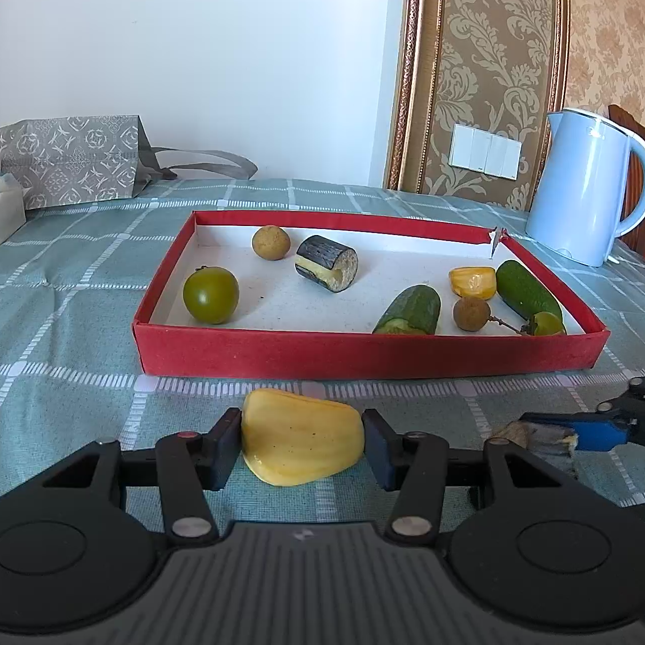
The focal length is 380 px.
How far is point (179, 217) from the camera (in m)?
0.407
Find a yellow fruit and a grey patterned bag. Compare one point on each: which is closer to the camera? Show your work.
Yellow fruit: pixel (296, 440), depth ≈ 13.4 cm
Grey patterned bag: pixel (76, 159), depth ≈ 40.7 cm
Depths: 13.4 < 40.7
Answer: yellow fruit
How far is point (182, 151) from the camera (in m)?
0.533
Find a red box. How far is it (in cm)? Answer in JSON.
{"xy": [212, 352], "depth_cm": 18.1}
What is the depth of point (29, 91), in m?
0.545
